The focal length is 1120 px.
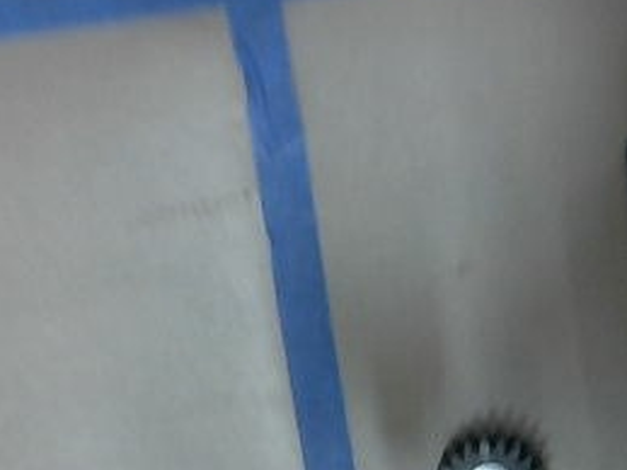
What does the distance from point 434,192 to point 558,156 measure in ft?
0.080

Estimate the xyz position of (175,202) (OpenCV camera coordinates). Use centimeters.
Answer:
(-2.6, -0.6, 22.2)

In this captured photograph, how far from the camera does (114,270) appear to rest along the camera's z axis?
0.740 ft

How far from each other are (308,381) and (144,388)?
3.3 cm

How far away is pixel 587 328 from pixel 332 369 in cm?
5.0

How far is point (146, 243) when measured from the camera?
22.4 cm

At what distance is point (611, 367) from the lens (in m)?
0.212

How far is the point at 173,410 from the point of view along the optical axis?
0.227 m

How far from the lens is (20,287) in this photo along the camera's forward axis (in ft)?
0.751

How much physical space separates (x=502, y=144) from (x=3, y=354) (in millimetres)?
106

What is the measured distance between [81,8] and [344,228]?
62mm

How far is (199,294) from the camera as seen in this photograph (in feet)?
0.733

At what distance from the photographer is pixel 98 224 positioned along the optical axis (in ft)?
0.737

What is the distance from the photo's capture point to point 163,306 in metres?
0.225

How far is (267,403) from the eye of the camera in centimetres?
22.4

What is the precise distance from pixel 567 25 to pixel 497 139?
24 mm

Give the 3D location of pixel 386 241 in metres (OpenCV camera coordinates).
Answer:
(0.014, 0.001, 0.216)

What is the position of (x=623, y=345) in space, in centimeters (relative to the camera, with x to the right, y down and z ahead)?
(6.0, 2.1, 21.1)
